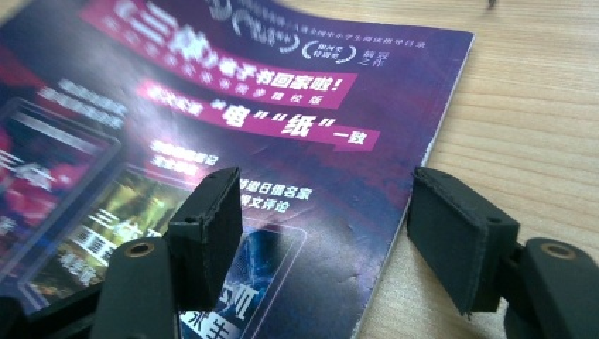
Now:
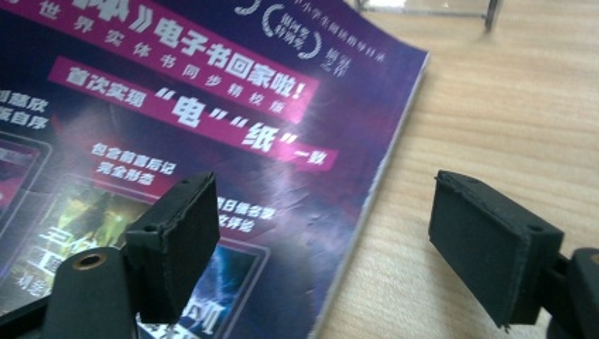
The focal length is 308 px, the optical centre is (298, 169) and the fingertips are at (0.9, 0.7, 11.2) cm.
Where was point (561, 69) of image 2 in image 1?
[568, 44]
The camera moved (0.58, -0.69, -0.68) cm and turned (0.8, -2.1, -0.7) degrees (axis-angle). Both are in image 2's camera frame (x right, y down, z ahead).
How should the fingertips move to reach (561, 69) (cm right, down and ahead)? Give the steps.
Match in image 1: (568, 44)
Lens distortion: small
Corrected for the turn = (568, 44) rotated by (-0.8, 2.1, 0.7) degrees = (589, 48)
Shift in x = 589 - 561 = 28 px
Pixels from centre = 589 - 298 = 291 px
Depth = (focal length * move right - pixels from centre * move ahead) / shift = (308 * 0.58 - 291 * (-0.68)) / 28 = (178.64 - (-197.88)) / 28 = 376.52 / 28 = 13.4 cm
Right of the camera = (x - centre x) * depth / focal length = (561 - 298) * 13.4 / 308 = 11.4 cm
Down from the camera = (y - centre y) * depth / focal length = (69 - 169) * 13.4 / 308 = -4.4 cm
From the fingertips = (right, down, depth) - fingertips = (11.4, -4.4, 13.4) - (0.9, 0.7, 11.2) = (10.5, -5.1, 2.2) cm
Would closing now pinch that exact spot? no
